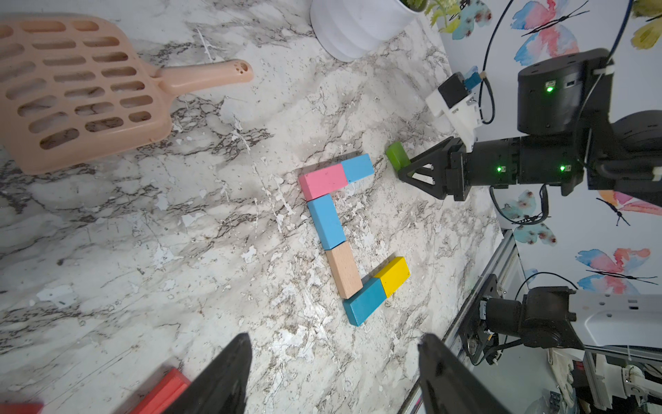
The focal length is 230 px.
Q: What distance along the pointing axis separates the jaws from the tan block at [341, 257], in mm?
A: 165 mm
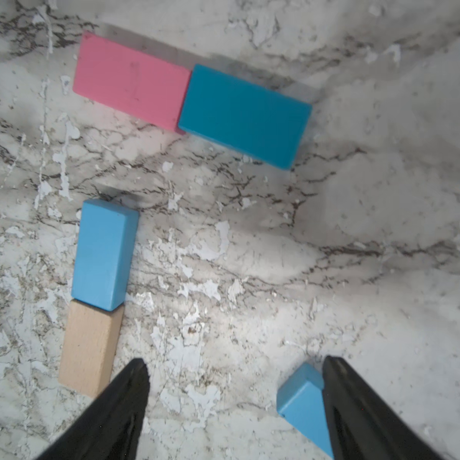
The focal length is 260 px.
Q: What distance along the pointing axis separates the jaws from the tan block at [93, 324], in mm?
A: 54 mm
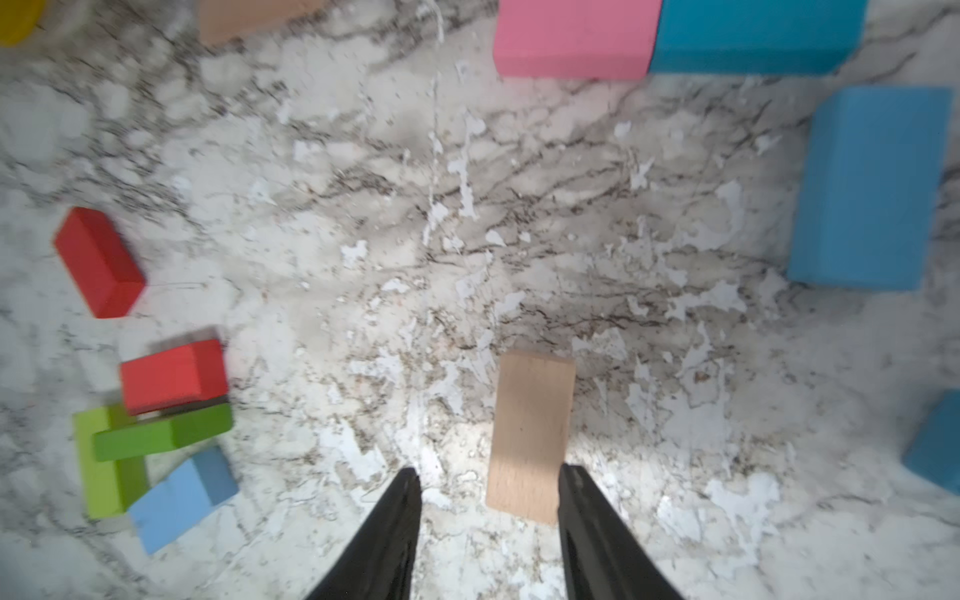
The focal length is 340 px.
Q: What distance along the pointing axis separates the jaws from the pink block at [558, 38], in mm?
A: 94 mm
